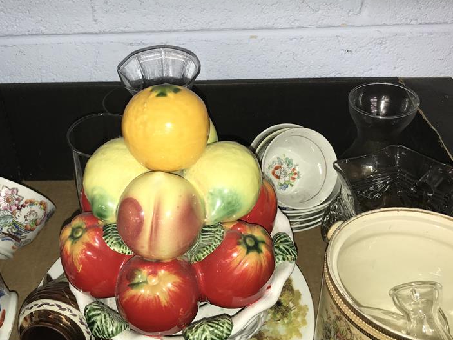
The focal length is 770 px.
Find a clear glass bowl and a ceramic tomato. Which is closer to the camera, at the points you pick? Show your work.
Clear glass bowl: pixel (395, 185), depth: about 80.4 cm
Ceramic tomato: pixel (237, 266), depth: about 61.7 cm
Compare the depths: 61.7 < 80.4
Closer: ceramic tomato
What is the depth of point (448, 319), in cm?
68.6
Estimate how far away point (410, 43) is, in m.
0.880
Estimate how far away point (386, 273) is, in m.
0.715
